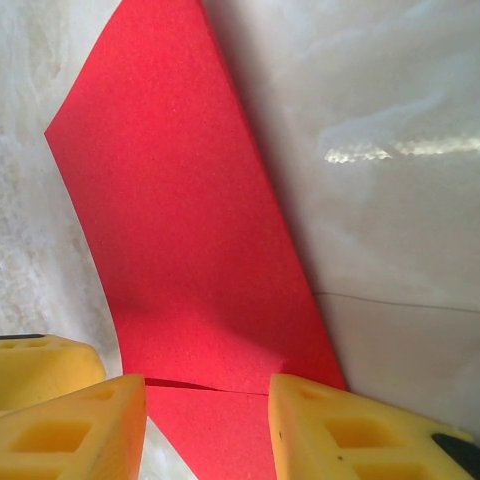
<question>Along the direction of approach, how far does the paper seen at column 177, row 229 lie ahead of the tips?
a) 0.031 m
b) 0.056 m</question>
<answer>a)</answer>
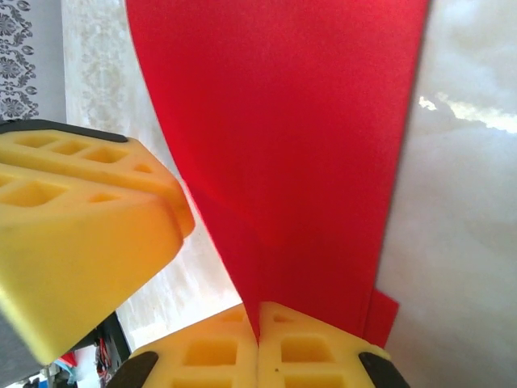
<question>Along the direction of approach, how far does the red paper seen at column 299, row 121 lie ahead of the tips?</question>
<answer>0.022 m.</answer>
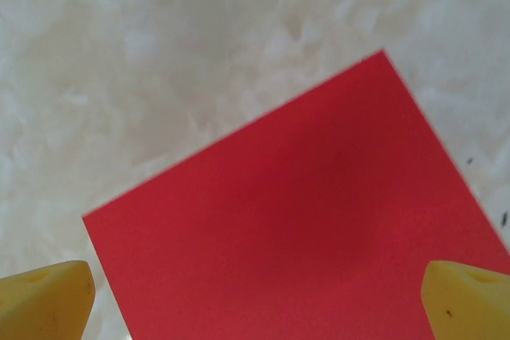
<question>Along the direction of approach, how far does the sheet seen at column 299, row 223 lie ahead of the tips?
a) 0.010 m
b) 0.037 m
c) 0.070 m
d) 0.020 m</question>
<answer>c)</answer>
